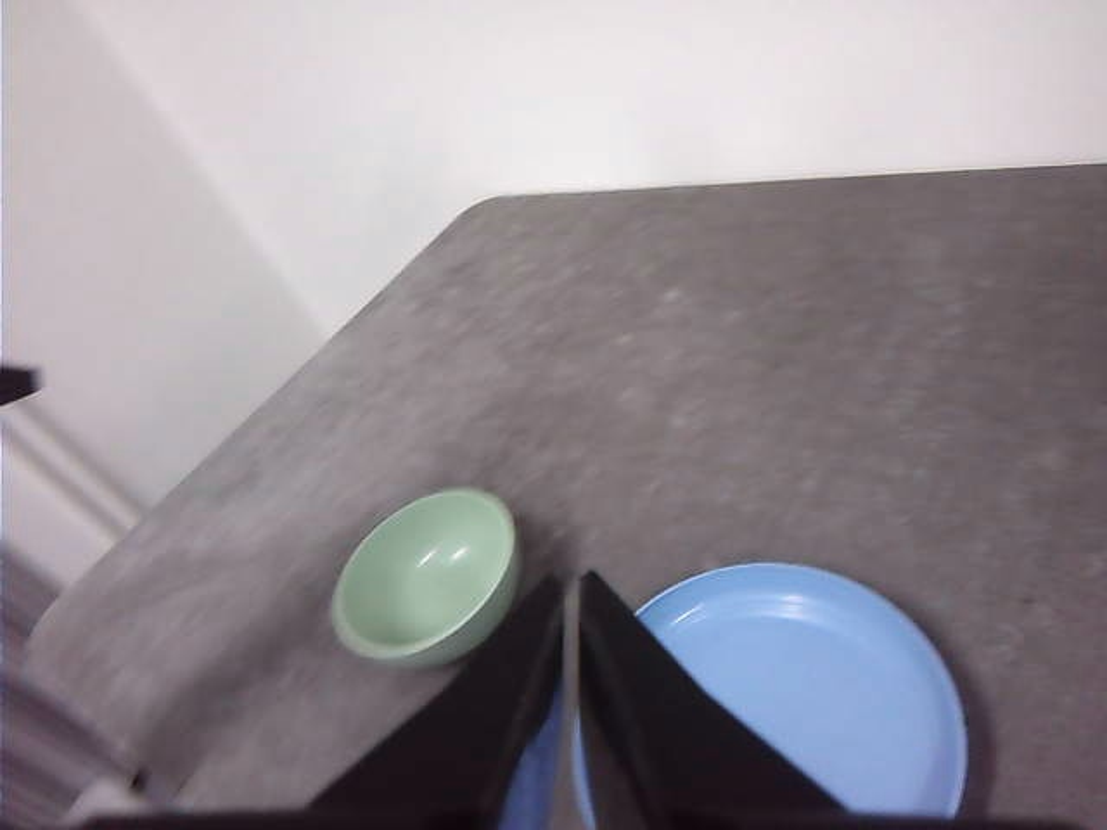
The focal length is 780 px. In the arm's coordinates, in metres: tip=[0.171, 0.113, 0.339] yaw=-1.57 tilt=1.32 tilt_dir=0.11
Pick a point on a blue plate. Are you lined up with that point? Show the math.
Blue plate: at (801, 649)
Where the gripper would land if lowered straight down: below the picture
Error right in the picture ≈ 0.014 m
Error up in the picture ≈ 0.198 m
Picture right, in the arm's axes = (cos(yaw), sin(yaw)) = (cos(-1.57), sin(-1.57)) = (0.001, -1.000)
Picture up, in the arm's axes = (-sin(yaw), cos(yaw)) = (1.000, 0.001)
Move = error right * picture right + error up * picture up = 0.014 * (0.001, -1.000) + 0.198 * (1.000, 0.001) = (0.198, -0.014) m
New position = tip + move = (0.171, 0.113) + (0.198, -0.014) = (0.369, 0.099) m
Distance to move = sqrt(0.198^2 + (-0.014)^2) = 0.198 m
Lined up (within 0.02 m)? 0.198 >= 0.02, so no
